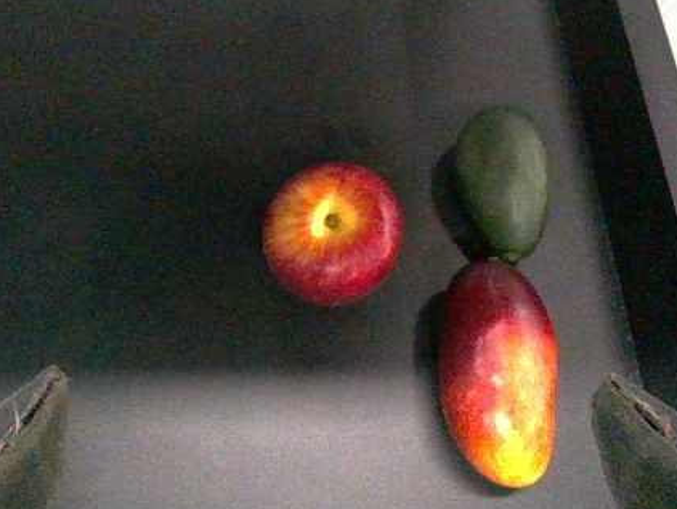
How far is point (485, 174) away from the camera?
1.313 feet

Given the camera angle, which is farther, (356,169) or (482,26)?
(482,26)

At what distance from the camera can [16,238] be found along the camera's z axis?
395mm

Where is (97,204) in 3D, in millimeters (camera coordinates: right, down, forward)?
(-160, -33, 409)

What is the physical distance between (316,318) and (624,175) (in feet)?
0.706

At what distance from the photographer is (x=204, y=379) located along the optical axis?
0.375 meters

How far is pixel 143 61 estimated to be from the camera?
1.498 feet

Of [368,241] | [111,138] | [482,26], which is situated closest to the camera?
[368,241]

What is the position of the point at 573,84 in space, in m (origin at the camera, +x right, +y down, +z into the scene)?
(0.170, -0.124, 0.482)

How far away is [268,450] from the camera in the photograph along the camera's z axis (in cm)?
36.5

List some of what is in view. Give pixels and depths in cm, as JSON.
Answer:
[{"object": "apple", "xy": [331, 233], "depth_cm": 35.1}, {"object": "dark table", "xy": [87, 98], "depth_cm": 44.0}, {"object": "red-yellow fruit", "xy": [496, 373], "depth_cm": 34.6}]

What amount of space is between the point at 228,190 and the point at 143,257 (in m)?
0.072

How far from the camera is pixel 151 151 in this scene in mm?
429

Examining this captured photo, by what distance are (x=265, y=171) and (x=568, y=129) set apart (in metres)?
0.216

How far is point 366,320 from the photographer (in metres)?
0.399

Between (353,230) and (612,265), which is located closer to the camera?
(353,230)

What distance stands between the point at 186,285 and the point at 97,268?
5.8cm

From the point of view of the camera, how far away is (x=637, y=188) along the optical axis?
1.343 feet
